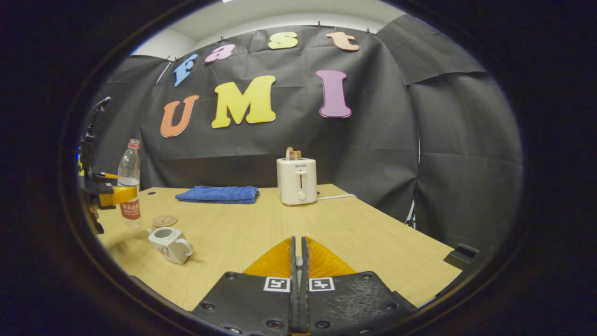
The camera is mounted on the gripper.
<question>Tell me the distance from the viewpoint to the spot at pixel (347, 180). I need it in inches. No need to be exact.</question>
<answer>Maybe 30 inches.</answer>
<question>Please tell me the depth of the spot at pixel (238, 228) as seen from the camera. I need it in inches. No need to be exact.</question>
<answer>Depth: 14 inches.</answer>
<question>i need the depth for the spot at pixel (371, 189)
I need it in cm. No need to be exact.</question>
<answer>73 centimetres from the camera.</answer>
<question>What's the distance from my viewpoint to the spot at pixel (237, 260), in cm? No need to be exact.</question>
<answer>Roughly 22 centimetres.</answer>
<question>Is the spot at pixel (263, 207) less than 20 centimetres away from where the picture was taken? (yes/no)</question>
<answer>No</answer>
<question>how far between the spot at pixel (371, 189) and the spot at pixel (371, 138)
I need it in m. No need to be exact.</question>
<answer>Around 0.29 metres.</answer>
